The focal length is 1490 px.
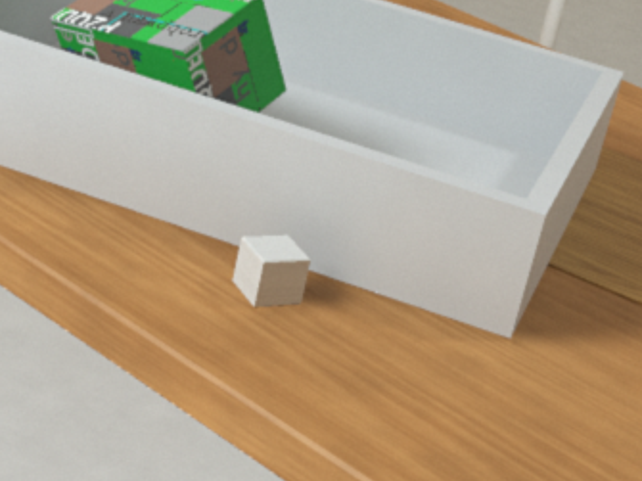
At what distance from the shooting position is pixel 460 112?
107.9 cm

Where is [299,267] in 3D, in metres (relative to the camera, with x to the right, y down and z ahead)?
(-0.011, 0.014, 0.789)

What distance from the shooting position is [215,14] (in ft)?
2.901

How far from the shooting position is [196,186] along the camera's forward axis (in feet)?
2.758

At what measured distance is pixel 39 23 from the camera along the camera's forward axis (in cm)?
103.5

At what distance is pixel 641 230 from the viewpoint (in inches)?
38.79

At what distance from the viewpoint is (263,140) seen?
0.817 m

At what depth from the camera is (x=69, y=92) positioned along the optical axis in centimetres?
84.5

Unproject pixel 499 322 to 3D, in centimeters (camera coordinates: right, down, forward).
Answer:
(9.7, 4.5, 81.0)

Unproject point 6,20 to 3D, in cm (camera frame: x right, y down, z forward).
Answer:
(-20.7, -14.5, 98.7)

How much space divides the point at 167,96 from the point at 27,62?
0.086 metres

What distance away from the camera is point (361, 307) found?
2.666 feet

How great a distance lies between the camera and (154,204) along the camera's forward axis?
0.853 meters
